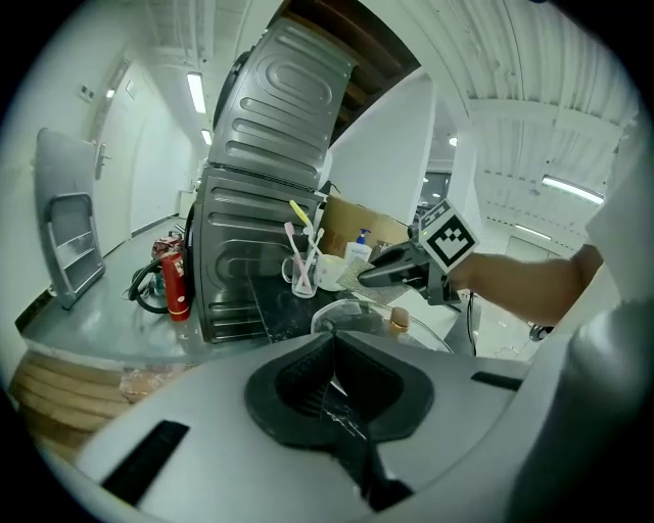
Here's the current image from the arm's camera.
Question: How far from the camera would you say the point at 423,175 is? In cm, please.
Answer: roughly 108.9 centimetres

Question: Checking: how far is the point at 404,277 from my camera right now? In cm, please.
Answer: roughly 22.6 centimetres

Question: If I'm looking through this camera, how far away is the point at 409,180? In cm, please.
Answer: roughly 113.5 centimetres

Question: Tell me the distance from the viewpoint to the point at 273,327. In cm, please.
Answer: roughly 25.3 centimetres

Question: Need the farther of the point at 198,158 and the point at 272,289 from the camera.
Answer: the point at 198,158

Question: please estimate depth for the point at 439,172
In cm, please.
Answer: roughly 415.0 centimetres

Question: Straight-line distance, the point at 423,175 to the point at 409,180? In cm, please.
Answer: roughly 13.5 centimetres

